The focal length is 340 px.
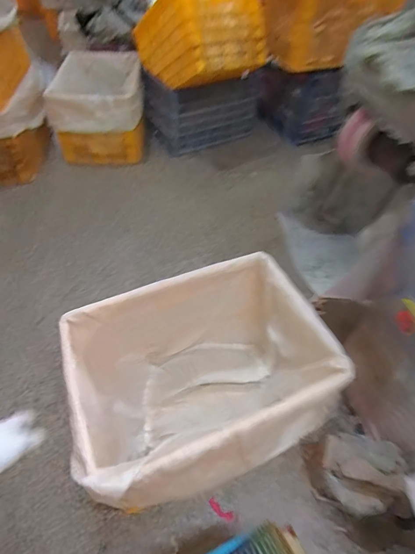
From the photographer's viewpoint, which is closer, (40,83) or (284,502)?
(284,502)

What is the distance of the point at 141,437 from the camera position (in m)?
1.055

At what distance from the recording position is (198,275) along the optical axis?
1058 mm

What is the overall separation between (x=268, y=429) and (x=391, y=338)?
1.408 feet

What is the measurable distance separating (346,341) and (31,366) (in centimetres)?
115.7

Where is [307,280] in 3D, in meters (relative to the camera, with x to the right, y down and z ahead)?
(0.321, 0.011, 1.098)

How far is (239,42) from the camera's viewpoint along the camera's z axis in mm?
1858

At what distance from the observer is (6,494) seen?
3.309 feet

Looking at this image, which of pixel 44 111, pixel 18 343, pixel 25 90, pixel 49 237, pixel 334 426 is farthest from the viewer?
pixel 25 90

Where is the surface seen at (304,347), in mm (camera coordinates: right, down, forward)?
(296, 214, 1044)

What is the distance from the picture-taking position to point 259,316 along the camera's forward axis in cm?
124.6

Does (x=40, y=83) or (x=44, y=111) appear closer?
(x=44, y=111)

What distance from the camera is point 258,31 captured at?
1.882 m

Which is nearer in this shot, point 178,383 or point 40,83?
point 178,383

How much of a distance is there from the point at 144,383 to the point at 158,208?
0.903 meters

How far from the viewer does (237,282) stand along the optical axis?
112.5 centimetres

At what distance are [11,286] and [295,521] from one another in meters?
1.335

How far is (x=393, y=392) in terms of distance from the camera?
0.981 metres

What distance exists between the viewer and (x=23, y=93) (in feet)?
6.719

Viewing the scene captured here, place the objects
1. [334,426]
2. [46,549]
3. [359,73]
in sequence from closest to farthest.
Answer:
[359,73]
[46,549]
[334,426]

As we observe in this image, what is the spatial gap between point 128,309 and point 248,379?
1.643 ft

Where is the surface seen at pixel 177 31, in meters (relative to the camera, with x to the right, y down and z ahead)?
(-0.164, -1.353, 1.892)

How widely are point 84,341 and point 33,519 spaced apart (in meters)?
0.518
